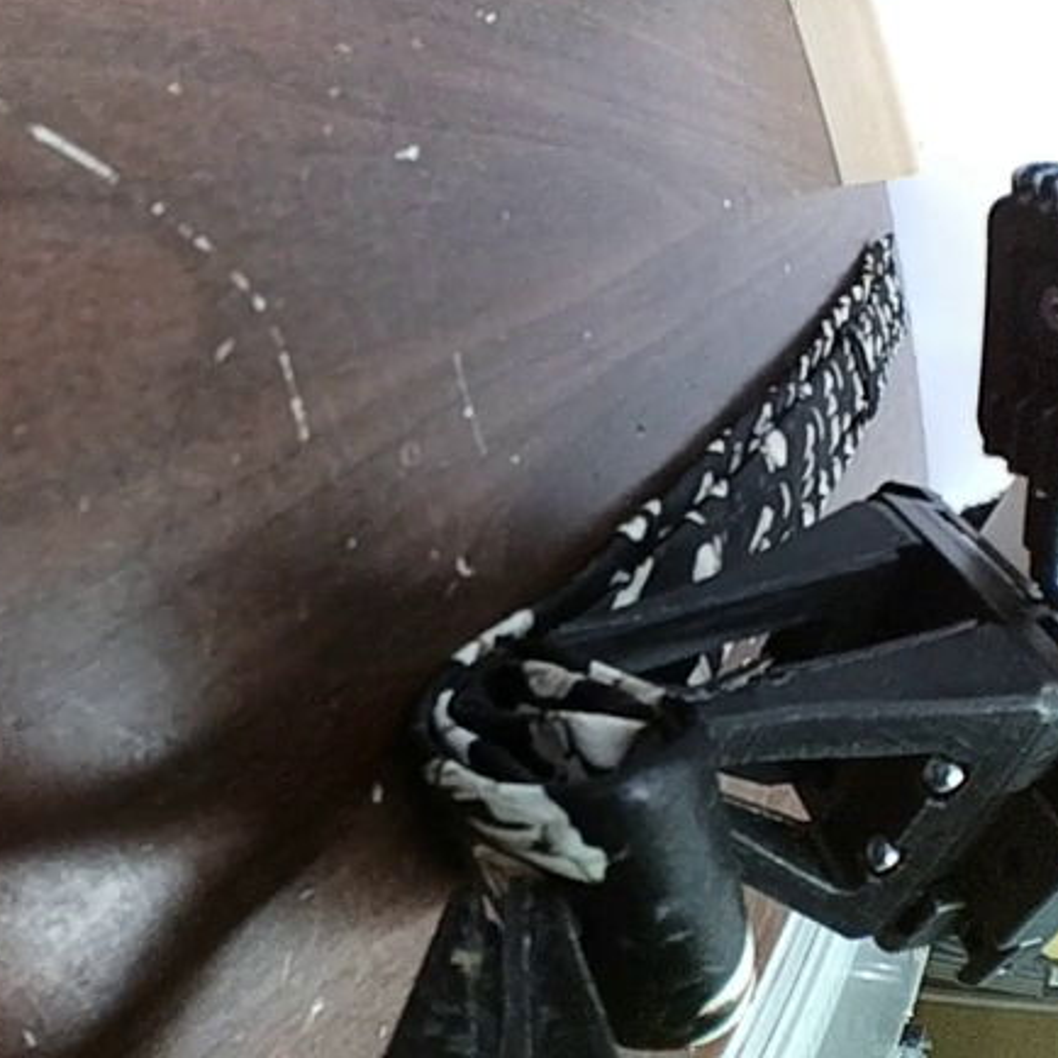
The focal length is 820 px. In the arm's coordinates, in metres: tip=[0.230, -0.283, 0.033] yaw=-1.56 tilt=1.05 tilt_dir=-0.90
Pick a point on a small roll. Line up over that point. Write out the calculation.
Small roll: pixel (532, 730)
Spot straight below the gripper: (345, 869)
Error right in the image ≈ 0.008 m
Error up in the image ≈ 0.024 m
Image right, in the arm's axes = (cos(yaw), sin(yaw)) = (cos(-1.56), sin(-1.56)) = (0.011, -1.000)
Image up, in the arm's axes = (-sin(yaw), cos(yaw)) = (1.000, 0.011)
Move = error right · image right + error up · image up = 0.008 · (0.011, -1.000) + 0.024 · (1.000, 0.011) = (0.024, -0.008) m
Target = tip + move = (0.230, -0.283) + (0.024, -0.008) = (0.254, -0.291) m
Distance to move = √(0.024² + (-0.008)²) = 0.025 m
Lined up before the move (within 0.02 m)? 0.025 ≥ 0.02, so no
